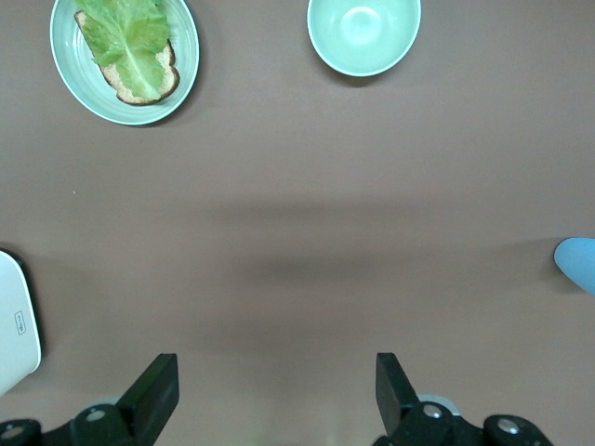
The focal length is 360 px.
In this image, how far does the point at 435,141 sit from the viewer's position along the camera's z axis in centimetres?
50.8

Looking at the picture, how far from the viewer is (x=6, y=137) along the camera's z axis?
0.53 meters

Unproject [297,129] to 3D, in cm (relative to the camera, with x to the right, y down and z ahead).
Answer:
(-0.4, -13.9, 51.2)

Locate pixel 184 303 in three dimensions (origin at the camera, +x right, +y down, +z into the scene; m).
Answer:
(-0.191, 0.126, 0.591)

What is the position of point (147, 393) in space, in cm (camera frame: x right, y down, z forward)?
(-5.2, 5.7, 12.2)

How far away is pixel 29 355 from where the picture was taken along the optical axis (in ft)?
1.92

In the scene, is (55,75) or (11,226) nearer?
(55,75)

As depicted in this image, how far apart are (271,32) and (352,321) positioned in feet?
1.47

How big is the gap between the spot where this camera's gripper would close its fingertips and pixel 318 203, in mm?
388

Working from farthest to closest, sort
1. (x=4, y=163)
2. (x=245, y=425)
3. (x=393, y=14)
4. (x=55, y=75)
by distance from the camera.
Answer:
(x=245, y=425) → (x=4, y=163) → (x=55, y=75) → (x=393, y=14)

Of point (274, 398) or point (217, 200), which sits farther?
point (274, 398)

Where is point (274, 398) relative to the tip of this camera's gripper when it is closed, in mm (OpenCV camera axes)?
(-35, 240, 469)

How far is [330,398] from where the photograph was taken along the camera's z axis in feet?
2.06

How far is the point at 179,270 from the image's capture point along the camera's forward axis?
0.58 metres

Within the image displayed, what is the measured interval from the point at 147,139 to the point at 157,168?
1.71 inches

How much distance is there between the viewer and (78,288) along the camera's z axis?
59.3cm

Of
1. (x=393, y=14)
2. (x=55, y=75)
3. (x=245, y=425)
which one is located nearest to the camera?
(x=393, y=14)

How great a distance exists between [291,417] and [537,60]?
2.216 feet

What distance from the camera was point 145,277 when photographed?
58.2 cm

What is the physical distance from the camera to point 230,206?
546 mm

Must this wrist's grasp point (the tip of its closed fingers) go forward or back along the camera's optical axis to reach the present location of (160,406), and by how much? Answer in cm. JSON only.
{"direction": "back", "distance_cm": 3.2}

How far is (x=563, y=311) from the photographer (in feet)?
1.86

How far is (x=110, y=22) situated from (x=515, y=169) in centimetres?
58.2

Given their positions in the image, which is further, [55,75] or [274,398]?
[274,398]

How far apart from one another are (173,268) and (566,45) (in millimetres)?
640

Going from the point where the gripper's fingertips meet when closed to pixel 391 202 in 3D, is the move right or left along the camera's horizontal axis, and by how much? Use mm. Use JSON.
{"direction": "right", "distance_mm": 145}

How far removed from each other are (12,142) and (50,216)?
0.12 metres
